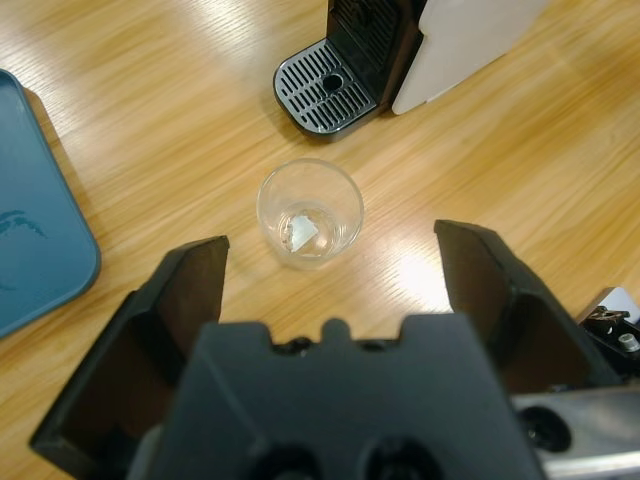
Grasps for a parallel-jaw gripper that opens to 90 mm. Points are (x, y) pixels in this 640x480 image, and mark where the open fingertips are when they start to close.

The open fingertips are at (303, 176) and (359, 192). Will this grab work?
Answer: No

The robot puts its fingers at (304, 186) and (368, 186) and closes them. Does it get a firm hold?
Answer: No

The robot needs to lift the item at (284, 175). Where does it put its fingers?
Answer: [[314, 203], [323, 158]]

